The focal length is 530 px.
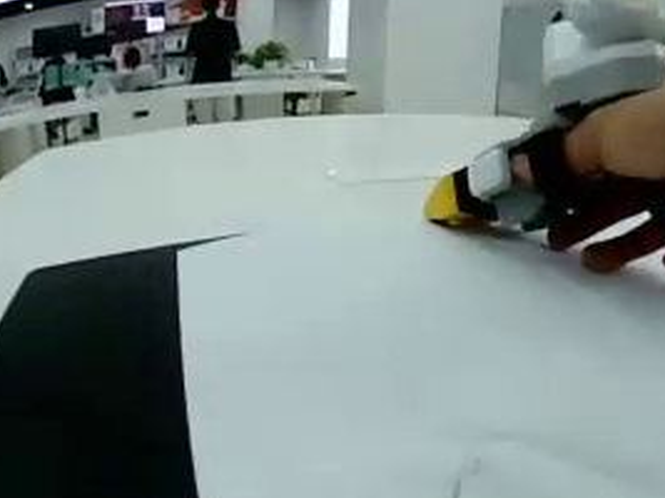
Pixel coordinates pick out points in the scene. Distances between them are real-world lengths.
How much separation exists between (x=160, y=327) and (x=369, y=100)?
2870mm

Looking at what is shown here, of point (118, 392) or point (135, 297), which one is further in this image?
point (135, 297)

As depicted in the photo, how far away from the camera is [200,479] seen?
0.148 m

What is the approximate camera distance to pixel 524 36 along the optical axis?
3.324m

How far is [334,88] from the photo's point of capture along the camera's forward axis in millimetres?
2501

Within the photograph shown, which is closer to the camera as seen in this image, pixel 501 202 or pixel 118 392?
pixel 118 392

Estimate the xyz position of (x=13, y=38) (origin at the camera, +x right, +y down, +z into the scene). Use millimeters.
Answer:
(-4355, -3034, 5811)

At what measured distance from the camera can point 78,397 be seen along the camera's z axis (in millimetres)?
190

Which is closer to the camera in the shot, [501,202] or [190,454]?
[190,454]

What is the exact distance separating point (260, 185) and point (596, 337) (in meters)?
0.360

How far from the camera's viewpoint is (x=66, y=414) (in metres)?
0.180

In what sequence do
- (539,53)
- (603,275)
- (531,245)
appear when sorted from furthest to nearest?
(539,53) > (531,245) > (603,275)

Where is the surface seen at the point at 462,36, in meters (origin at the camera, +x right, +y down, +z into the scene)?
(0.708, -1.257, 2.809)

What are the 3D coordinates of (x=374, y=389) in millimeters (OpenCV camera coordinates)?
(15, 51, 186)

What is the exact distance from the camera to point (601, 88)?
0.733 ft

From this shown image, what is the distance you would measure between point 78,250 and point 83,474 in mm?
245

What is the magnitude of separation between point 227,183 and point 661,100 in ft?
1.362

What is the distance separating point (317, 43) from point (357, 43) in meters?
4.348

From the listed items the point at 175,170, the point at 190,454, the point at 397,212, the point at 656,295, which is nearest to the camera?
the point at 190,454

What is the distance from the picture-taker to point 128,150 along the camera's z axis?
2.584 ft

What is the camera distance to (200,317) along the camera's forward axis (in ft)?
0.814

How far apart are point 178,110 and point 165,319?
84.74 inches

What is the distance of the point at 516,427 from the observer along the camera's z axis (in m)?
0.159
